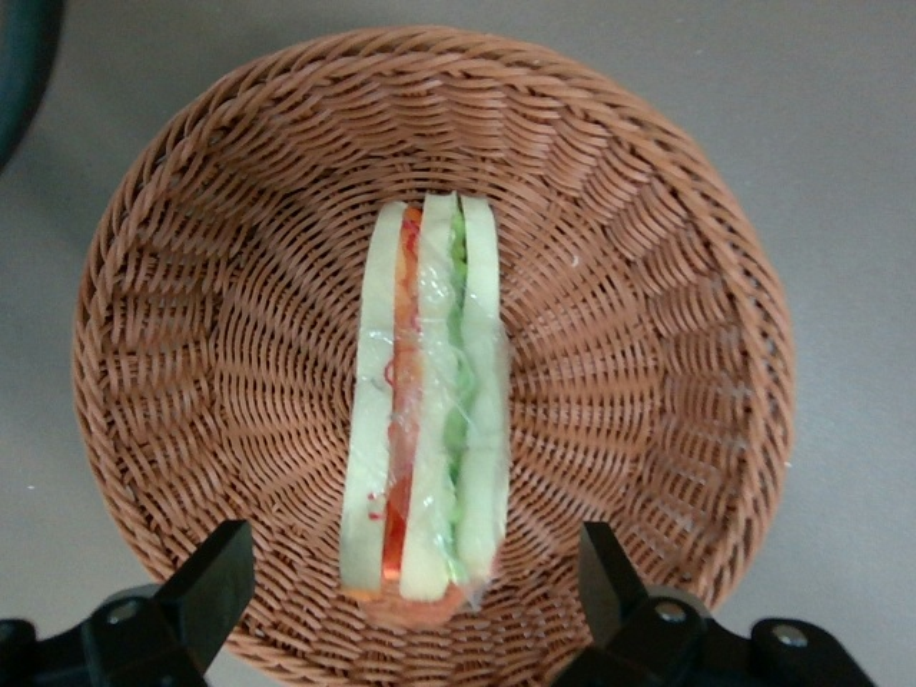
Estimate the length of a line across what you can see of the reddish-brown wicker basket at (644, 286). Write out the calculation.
Real size: about 28.8 cm
Edges: (73, 357), (793, 357)
Size in the image = 793 - 73 = 720 px
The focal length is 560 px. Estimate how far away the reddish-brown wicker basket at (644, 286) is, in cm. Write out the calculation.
Depth = focal length * real size / size in the image = 560 * 28.8 / 720 = 22.4 cm
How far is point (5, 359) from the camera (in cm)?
29.9
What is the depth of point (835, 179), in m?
0.235
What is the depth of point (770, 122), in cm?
23.2
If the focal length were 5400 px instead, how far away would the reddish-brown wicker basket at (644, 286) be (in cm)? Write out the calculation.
Depth = focal length * real size / size in the image = 5400 * 28.8 / 720 = 216.0 cm
